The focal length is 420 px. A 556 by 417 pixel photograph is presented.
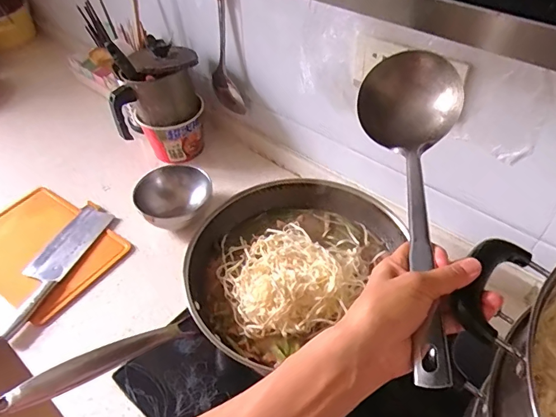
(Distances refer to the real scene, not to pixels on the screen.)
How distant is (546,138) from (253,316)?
0.441m

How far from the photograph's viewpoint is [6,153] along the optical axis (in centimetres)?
100.9

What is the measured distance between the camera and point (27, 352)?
65.7cm

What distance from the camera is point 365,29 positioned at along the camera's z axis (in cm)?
62.7

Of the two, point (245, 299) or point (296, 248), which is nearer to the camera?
point (245, 299)

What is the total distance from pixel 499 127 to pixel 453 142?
64mm

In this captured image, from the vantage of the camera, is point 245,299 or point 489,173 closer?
point 245,299

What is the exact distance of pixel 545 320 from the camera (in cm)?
37.5

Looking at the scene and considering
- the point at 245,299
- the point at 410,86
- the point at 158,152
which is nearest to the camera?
the point at 410,86

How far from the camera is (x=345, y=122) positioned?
2.674 feet

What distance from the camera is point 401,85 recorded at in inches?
18.48

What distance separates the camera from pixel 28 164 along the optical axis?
3.314ft

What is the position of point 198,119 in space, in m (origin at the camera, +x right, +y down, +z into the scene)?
(-0.171, -0.192, 0.918)

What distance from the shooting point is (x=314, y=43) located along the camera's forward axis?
28.48 inches

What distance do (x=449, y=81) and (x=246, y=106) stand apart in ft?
1.726

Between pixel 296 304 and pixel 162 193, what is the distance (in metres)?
0.405

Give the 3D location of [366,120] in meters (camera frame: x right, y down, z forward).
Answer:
(0.101, -0.101, 0.488)

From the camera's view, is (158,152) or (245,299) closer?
(245,299)

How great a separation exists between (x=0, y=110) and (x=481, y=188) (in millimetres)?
1187

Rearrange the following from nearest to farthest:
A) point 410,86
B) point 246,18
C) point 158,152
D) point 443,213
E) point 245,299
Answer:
point 410,86 → point 245,299 → point 443,213 → point 246,18 → point 158,152

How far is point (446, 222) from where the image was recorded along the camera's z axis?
0.682 metres

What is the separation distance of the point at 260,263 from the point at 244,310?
0.075 meters

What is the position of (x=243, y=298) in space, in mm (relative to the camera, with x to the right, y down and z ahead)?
(-45, 116, 551)
